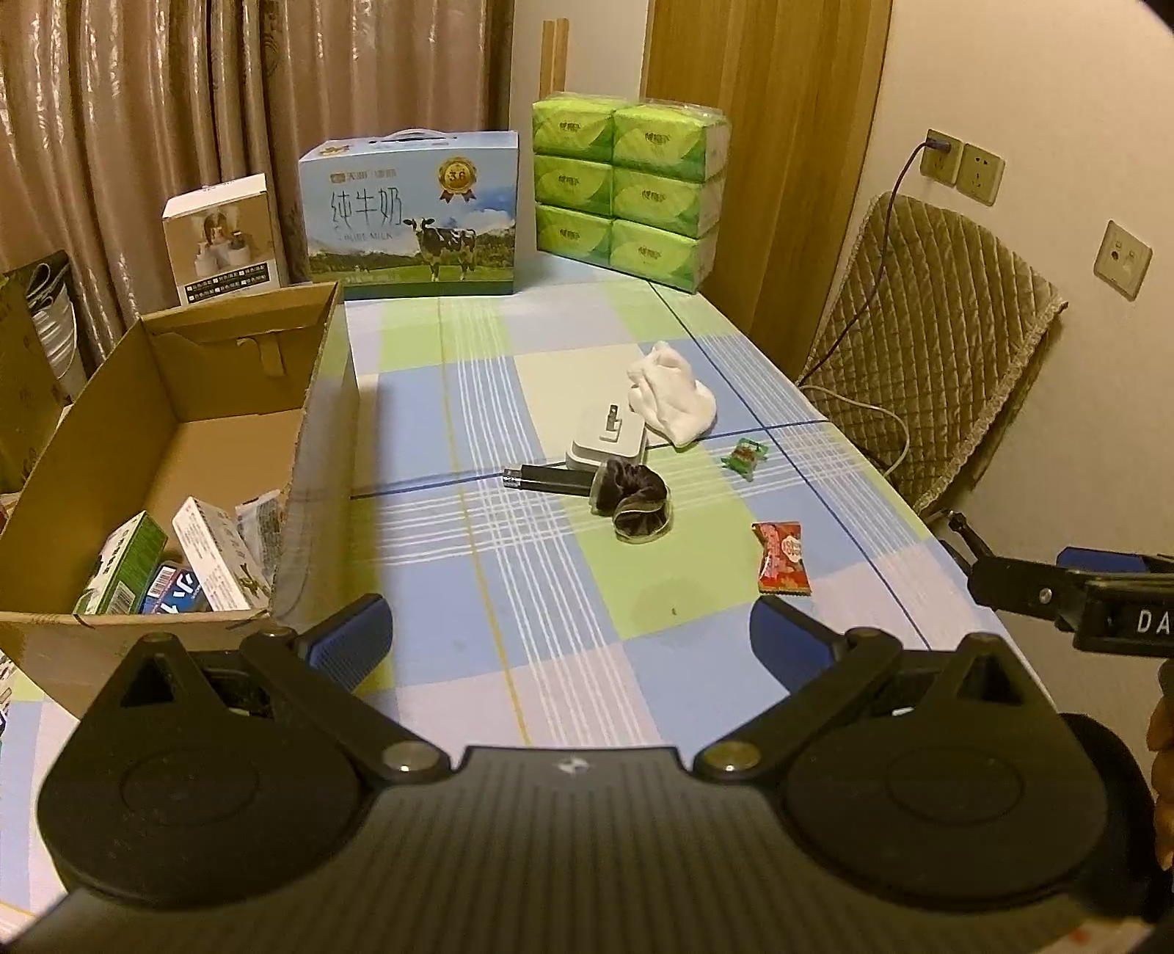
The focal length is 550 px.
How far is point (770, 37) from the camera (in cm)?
63.9
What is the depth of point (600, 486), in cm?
41.1
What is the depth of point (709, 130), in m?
0.57
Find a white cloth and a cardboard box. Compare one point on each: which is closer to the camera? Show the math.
White cloth: pixel (666, 395), depth ≈ 49.0 cm
Cardboard box: pixel (413, 210), depth ≈ 60.0 cm
Compare the depths: 49.0 < 60.0
Answer: white cloth
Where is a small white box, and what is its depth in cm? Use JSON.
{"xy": [230, 574], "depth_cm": 28.9}
